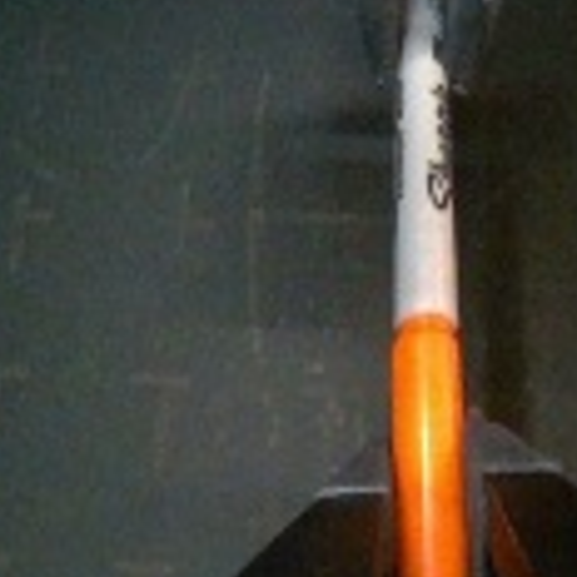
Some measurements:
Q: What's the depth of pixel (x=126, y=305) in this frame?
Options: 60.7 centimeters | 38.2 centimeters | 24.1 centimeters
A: 24.1 centimeters
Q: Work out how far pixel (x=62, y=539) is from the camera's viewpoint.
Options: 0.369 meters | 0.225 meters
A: 0.225 meters
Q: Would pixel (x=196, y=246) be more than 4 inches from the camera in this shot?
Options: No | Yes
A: Yes
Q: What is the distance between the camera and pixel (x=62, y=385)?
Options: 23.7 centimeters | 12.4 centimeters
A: 23.7 centimeters
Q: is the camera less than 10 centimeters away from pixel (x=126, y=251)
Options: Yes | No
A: No
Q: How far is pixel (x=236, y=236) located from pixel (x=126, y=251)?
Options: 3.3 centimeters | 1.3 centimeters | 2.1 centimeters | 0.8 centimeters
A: 3.3 centimeters
